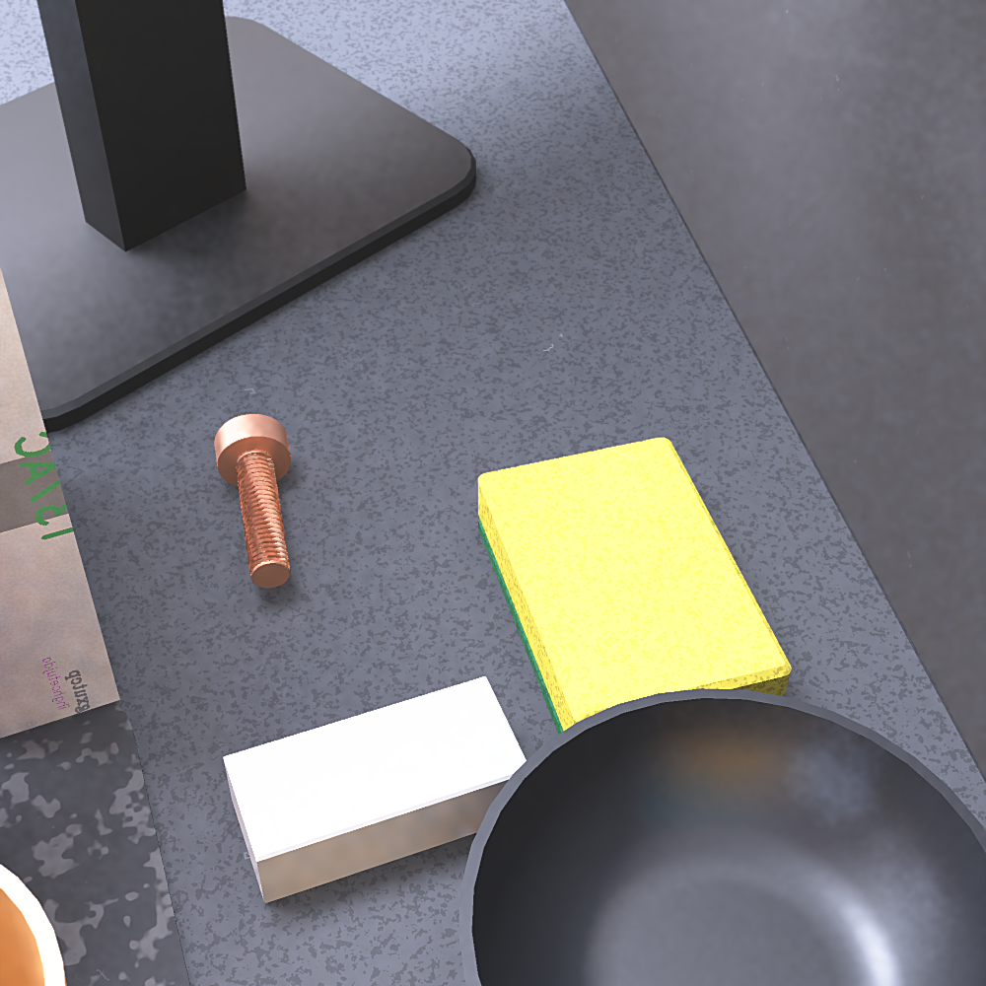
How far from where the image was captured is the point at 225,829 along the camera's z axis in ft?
1.319

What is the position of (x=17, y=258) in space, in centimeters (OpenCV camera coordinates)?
(-17.0, -8.3, 55.0)

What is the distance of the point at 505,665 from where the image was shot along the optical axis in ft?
1.443

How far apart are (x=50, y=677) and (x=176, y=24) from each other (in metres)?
0.232

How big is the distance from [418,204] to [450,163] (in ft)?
0.096

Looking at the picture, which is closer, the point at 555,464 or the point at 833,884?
the point at 833,884

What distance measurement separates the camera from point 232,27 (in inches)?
26.05

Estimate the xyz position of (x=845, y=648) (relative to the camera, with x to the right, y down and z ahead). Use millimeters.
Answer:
(102, 45, 445)

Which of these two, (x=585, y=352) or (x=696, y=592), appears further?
(x=585, y=352)

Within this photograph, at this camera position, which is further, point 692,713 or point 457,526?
point 457,526

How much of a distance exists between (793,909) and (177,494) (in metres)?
0.226

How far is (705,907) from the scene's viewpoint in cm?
38.4

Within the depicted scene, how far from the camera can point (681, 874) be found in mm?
390

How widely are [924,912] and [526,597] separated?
13.2cm

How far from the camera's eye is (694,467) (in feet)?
1.625

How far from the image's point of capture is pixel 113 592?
1.499 ft

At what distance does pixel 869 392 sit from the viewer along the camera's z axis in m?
0.801
